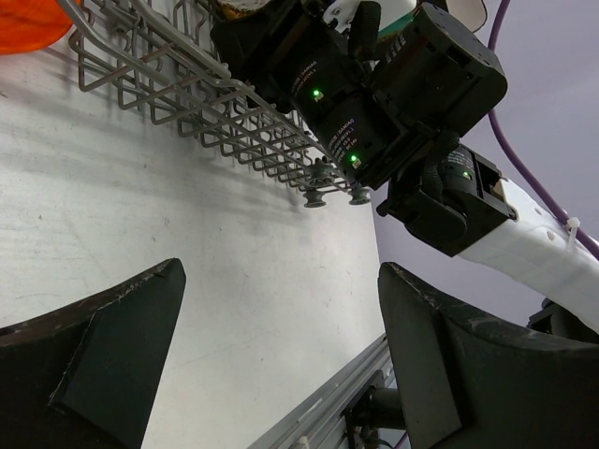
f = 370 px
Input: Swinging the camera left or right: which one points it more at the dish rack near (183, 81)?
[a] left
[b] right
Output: [a] left
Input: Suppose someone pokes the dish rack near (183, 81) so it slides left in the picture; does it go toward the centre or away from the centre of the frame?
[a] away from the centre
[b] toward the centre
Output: [a] away from the centre
